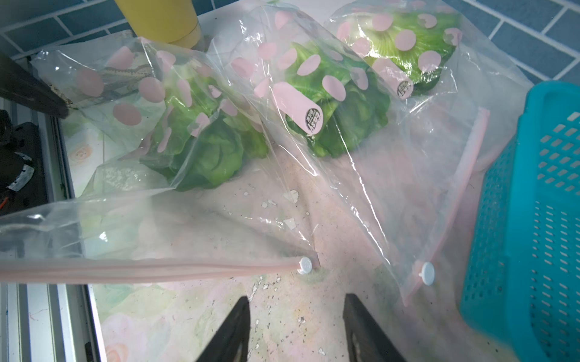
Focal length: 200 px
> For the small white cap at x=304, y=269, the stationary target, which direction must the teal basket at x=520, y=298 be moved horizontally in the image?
left
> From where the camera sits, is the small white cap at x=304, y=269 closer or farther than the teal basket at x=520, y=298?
farther
